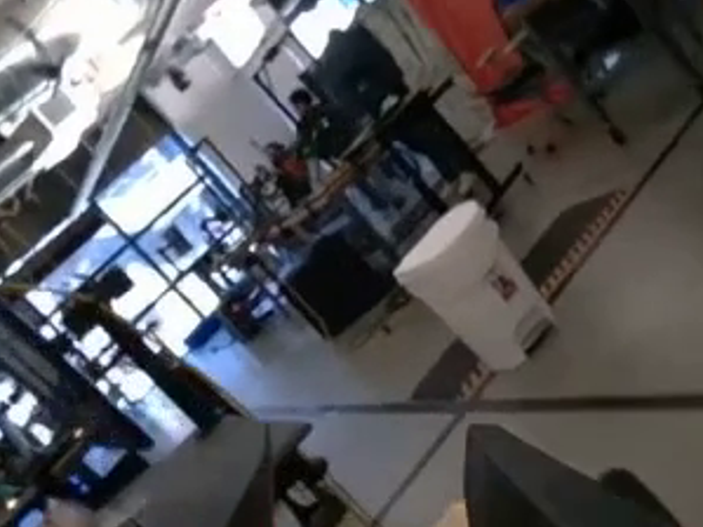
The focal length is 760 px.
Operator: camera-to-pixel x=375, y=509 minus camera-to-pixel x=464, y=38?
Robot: -2.44 m
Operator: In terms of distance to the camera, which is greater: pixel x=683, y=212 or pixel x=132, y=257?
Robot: Pixel x=132, y=257
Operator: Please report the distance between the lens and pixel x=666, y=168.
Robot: 3.62 m
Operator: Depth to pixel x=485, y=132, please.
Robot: 5.57 m
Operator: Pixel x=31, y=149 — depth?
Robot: 5.19 m
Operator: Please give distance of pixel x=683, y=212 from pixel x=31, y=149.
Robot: 4.11 m
